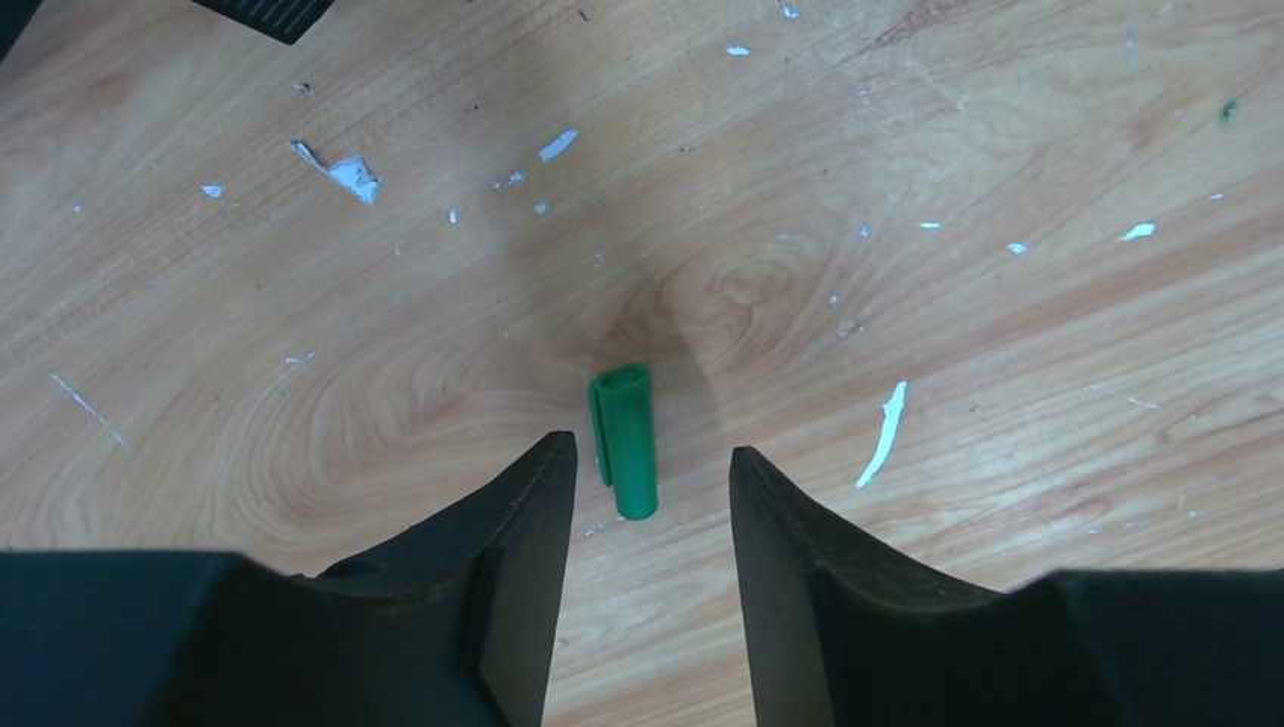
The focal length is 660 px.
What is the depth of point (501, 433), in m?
0.163
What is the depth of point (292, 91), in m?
0.120
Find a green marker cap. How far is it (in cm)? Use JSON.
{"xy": [621, 386], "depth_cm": 14.8}
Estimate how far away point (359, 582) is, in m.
0.065
